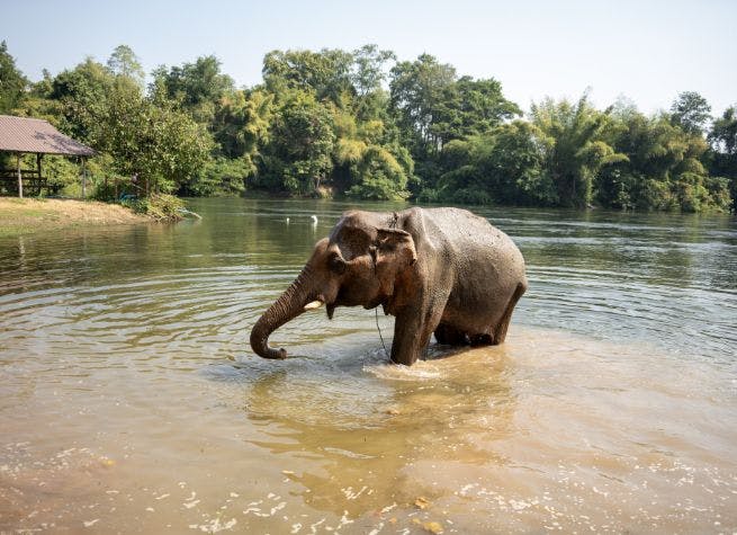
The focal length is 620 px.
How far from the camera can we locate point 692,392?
7359 millimetres

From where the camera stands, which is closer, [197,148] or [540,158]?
[197,148]

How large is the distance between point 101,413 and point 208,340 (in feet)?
9.50

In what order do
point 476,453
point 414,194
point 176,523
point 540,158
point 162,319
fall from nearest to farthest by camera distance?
point 176,523 < point 476,453 < point 162,319 < point 540,158 < point 414,194

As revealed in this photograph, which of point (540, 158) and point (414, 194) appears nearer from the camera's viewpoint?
point (540, 158)

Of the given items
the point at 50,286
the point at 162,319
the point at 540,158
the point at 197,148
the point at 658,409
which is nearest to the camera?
the point at 658,409

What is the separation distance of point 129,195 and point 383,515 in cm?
3384

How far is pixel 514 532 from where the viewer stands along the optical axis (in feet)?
13.9

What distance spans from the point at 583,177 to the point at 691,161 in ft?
43.6

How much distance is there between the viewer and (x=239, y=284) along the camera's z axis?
45.0 ft

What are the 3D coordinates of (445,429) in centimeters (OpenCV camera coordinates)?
(75, 159, 604)

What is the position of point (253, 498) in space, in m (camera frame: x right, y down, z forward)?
(-0.86, 1.72, 4.60)

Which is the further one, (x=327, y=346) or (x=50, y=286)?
(x=50, y=286)

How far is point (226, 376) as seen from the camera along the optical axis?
7430 millimetres

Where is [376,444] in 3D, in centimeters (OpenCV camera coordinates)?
(7, 162, 564)

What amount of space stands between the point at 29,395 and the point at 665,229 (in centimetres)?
3903

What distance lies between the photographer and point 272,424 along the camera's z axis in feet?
19.8

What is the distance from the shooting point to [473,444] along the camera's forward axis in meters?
5.70

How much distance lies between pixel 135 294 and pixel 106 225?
725 inches

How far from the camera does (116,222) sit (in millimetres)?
30500

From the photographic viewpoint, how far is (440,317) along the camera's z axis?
789cm

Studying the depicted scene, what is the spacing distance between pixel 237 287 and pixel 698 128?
245ft

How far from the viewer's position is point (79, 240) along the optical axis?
2206 centimetres
